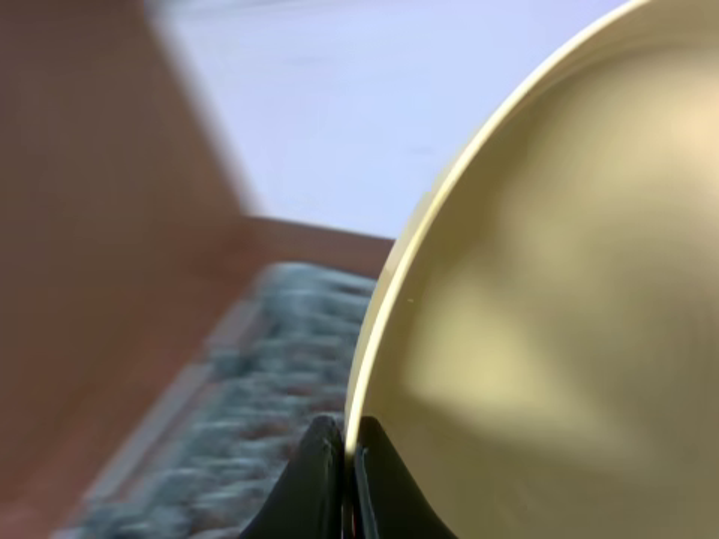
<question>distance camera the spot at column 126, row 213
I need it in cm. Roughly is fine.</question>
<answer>64 centimetres</answer>
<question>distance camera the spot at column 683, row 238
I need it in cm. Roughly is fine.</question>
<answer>13 centimetres</answer>
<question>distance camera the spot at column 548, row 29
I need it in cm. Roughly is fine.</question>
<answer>44 centimetres</answer>
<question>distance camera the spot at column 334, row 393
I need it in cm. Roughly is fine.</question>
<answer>57 centimetres</answer>
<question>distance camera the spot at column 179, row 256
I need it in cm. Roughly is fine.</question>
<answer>72 centimetres</answer>
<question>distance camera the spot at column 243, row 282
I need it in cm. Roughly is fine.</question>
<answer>78 centimetres</answer>
